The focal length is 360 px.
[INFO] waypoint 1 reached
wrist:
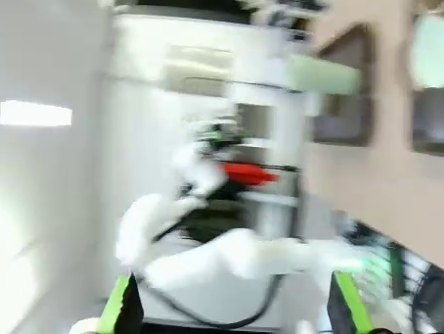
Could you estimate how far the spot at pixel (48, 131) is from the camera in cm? Approximately 289 cm.
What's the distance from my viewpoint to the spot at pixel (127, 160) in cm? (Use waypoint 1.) Approximately 435 cm.
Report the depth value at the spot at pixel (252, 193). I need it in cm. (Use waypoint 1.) Approximately 428 cm.
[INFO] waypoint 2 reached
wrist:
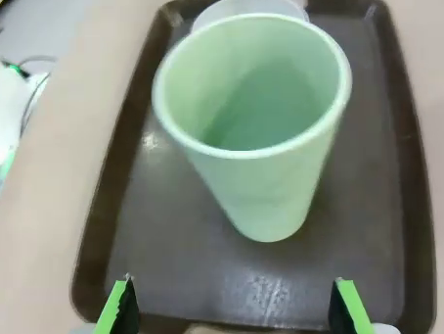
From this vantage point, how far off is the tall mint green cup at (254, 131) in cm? Approximately 25 cm.
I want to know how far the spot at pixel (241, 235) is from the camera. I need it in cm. Approximately 28 cm.
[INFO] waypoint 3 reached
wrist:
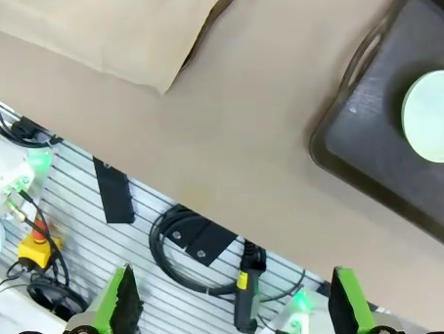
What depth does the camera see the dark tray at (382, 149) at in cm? Approximately 44 cm.
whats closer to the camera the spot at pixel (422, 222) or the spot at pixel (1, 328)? The spot at pixel (422, 222).
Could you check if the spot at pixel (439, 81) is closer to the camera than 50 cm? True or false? True.
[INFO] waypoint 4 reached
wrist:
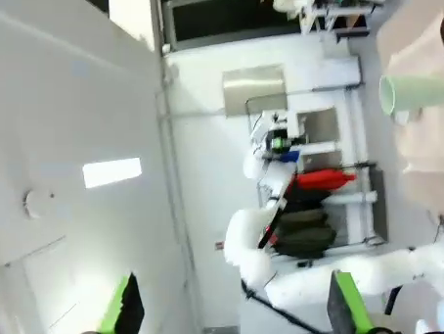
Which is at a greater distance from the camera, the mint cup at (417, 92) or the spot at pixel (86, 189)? The spot at pixel (86, 189).
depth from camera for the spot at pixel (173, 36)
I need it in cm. Approximately 441 cm.
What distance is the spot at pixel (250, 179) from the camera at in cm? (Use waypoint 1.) Approximately 414 cm.
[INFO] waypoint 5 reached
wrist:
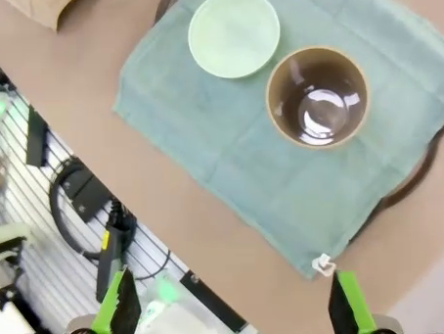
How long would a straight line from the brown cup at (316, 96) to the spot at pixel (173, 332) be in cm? Approximately 46 cm.
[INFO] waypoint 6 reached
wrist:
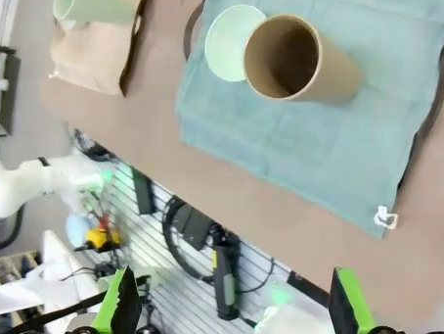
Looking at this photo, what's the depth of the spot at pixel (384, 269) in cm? Approximately 43 cm.
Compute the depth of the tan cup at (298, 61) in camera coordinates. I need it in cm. Approximately 40 cm.
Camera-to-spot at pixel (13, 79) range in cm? Approximately 339 cm.
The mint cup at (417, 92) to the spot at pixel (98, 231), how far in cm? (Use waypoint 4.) Approximately 239 cm.
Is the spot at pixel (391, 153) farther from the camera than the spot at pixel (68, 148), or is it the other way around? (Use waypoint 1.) The spot at pixel (68, 148).
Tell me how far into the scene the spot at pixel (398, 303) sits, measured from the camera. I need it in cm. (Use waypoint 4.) Approximately 344 cm.
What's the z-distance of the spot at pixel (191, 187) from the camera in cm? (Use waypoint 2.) Approximately 31 cm.
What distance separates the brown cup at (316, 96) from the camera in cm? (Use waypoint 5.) Approximately 42 cm.
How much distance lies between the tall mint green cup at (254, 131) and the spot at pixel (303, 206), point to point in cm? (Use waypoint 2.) Approximately 7 cm.
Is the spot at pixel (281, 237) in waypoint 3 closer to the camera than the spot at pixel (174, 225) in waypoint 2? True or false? False.
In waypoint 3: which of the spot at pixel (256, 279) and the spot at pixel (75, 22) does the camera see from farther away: The spot at pixel (256, 279).
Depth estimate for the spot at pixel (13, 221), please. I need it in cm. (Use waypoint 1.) Approximately 237 cm.
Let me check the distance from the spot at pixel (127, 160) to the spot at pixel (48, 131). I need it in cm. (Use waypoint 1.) Approximately 152 cm.
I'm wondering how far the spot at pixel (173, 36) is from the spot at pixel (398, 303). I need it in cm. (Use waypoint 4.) Approximately 427 cm.
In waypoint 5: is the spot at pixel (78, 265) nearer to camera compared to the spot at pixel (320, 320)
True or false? False.
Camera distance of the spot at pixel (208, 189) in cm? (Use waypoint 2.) Approximately 31 cm.
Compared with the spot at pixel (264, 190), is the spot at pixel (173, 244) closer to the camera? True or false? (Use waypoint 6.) False.
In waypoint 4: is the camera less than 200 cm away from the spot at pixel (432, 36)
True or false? True.
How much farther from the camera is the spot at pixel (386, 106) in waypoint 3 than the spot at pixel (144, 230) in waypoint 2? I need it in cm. 12 cm.
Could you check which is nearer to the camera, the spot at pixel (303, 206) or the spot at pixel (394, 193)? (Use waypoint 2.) The spot at pixel (303, 206).
